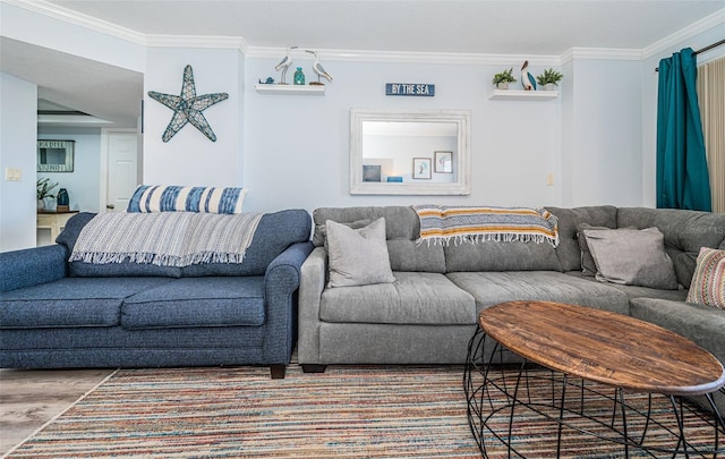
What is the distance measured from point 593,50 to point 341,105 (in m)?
2.30

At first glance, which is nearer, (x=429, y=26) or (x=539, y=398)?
(x=539, y=398)

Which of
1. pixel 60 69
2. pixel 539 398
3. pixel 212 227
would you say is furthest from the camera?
pixel 60 69

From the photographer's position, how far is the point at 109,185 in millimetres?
5406

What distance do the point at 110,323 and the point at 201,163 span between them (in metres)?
1.67

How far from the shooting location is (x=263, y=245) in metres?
2.48

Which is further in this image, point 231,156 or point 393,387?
point 231,156

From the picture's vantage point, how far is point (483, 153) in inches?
133

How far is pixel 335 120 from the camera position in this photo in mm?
3297

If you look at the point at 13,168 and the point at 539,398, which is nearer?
the point at 539,398

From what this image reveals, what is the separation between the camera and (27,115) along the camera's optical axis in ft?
11.1

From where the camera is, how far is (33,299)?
1827 millimetres

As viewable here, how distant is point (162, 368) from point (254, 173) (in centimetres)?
181

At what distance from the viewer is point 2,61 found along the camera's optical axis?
2.94 metres

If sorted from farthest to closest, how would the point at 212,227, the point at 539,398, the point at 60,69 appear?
the point at 60,69 → the point at 212,227 → the point at 539,398

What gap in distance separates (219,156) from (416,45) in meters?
1.98

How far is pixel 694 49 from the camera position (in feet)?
9.21

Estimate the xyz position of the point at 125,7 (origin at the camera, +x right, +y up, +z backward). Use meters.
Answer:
(-1.73, 1.62, -2.61)

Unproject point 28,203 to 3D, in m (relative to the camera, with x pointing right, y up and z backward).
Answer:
(-3.18, 0.25, -3.41)

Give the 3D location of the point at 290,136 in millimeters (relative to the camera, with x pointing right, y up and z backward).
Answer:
(-661, 853, -3283)

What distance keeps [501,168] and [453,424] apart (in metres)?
2.50

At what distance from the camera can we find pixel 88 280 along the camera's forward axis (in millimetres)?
2268

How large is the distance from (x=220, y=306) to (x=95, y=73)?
2.68 meters
